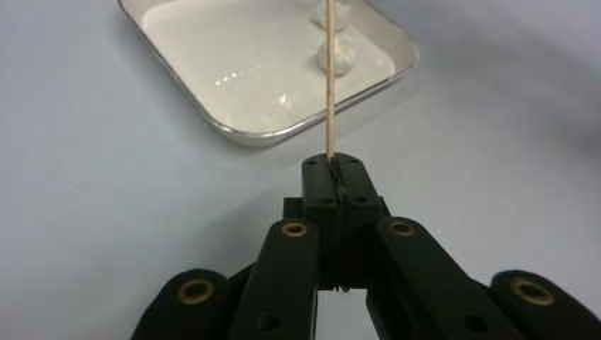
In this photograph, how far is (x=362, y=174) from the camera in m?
0.088

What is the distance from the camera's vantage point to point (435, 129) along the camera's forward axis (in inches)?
7.54

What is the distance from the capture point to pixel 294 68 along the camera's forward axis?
19.8 cm

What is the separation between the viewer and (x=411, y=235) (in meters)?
0.068

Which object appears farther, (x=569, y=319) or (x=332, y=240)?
(x=332, y=240)

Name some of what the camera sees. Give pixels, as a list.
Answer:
- thin wooden skewer [330,78]
- tray [233,128]

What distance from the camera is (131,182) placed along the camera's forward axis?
0.142 metres

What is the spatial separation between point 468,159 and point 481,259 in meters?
0.062

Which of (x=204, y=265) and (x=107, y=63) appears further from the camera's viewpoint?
(x=107, y=63)

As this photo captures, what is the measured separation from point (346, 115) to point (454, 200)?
0.077m

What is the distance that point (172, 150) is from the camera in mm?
154

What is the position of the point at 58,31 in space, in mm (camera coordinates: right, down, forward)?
(-147, -84, 185)

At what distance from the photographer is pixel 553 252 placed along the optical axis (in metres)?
0.158

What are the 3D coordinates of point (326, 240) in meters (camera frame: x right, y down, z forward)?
(0.006, 0.017, 0.076)

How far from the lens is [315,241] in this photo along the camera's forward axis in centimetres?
6.7

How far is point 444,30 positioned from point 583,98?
0.117m

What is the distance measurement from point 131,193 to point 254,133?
2.45 inches

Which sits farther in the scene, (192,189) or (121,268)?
(192,189)
